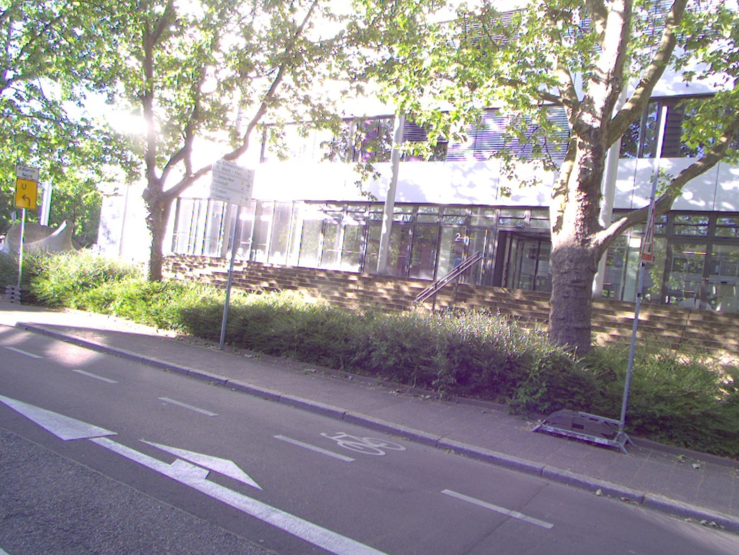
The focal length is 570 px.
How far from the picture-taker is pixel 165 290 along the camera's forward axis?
14.0m

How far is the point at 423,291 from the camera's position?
60.6 ft

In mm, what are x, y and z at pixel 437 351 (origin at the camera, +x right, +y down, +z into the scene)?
(1103, 1152, 9203)

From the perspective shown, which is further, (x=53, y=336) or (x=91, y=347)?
(x=53, y=336)

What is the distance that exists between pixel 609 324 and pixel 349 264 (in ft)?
59.1

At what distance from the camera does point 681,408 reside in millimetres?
7177

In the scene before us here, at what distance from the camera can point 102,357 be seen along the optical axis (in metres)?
9.97

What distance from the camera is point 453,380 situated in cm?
862

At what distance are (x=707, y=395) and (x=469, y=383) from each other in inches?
131

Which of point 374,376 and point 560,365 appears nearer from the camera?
point 560,365

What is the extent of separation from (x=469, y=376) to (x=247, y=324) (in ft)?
15.9

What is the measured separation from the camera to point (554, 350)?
828 centimetres

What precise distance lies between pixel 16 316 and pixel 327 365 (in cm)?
773

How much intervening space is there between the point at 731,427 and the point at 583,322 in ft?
7.64

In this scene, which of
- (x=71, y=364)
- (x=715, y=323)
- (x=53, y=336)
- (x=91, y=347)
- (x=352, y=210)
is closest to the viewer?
(x=71, y=364)

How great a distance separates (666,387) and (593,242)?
2.27 metres

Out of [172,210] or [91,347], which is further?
[172,210]

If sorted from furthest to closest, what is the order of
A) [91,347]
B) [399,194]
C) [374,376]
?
[399,194], [91,347], [374,376]

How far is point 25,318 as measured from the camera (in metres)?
12.9

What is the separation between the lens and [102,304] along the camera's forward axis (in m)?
14.1

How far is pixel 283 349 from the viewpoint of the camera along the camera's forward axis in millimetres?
10833

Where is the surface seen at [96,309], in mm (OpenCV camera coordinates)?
(-6568, 754, 14151)

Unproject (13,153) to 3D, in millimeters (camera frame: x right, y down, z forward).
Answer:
(-15174, -5073, 25424)
